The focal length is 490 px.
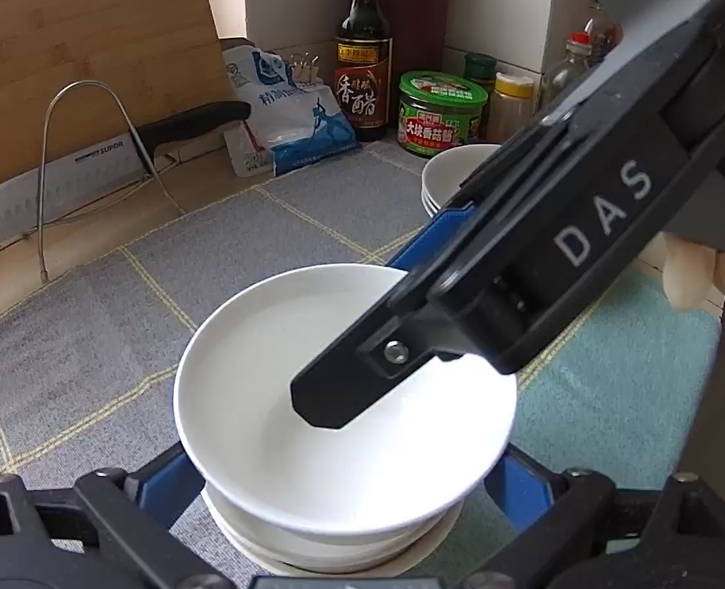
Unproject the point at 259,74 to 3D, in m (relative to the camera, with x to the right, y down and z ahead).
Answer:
(-0.107, -0.235, 0.475)

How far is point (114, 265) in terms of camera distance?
1.193 ft

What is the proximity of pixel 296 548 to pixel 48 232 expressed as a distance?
416 millimetres

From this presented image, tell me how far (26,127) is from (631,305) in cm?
50.8

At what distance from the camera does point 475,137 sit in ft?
1.732

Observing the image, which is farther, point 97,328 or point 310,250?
point 310,250

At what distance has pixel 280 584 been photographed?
5.9cm

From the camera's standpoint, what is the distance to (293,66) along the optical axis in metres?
0.494

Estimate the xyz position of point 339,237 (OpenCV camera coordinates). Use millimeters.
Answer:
(-19, -46, 400)

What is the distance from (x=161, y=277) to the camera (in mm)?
355

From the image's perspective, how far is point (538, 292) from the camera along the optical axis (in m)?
0.080

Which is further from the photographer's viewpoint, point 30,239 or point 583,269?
point 30,239

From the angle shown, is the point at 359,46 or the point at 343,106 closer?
the point at 359,46

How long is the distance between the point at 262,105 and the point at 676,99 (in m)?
0.455

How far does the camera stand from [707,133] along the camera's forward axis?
0.232ft

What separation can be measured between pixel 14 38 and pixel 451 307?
41.3 centimetres

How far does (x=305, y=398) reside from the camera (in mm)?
111
